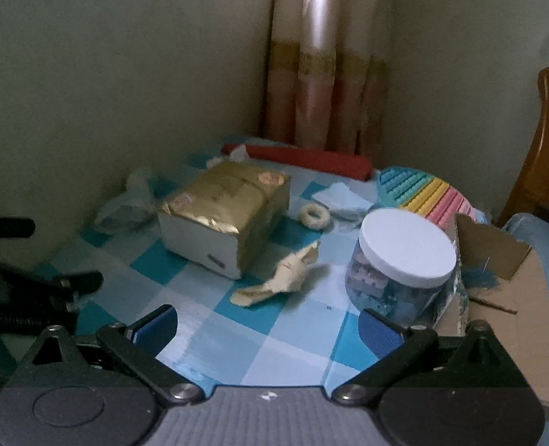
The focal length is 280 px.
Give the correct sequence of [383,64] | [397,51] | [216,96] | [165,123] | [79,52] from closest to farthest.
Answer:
1. [79,52]
2. [165,123]
3. [216,96]
4. [383,64]
5. [397,51]

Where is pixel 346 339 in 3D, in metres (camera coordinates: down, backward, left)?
(0.099, -0.223, -0.062)

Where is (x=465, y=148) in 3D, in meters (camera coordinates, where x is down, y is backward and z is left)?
(-0.316, -0.928, -0.766)

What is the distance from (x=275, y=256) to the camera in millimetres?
301

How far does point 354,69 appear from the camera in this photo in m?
0.561

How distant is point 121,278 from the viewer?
25.3 cm

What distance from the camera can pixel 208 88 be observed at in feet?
1.523

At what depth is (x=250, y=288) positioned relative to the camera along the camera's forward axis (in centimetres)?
25.6

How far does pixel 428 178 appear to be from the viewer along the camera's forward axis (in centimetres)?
49.4

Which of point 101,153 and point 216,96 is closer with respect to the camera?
point 101,153

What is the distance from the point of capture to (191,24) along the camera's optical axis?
0.352m

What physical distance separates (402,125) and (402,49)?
0.318m

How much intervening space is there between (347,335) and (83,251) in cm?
30.0

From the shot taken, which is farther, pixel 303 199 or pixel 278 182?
pixel 303 199

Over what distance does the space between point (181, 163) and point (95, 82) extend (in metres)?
0.229

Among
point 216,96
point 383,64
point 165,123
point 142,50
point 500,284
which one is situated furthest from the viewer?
point 383,64

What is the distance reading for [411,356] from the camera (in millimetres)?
74

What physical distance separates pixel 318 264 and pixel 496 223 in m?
1.124

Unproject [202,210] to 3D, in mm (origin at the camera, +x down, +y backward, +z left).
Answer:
(-12, -256, 66)

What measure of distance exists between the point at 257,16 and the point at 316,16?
13.9 centimetres

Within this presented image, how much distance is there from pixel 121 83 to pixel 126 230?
7.43 inches

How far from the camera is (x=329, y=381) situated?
0.622 ft

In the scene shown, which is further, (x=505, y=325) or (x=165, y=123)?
(x=165, y=123)
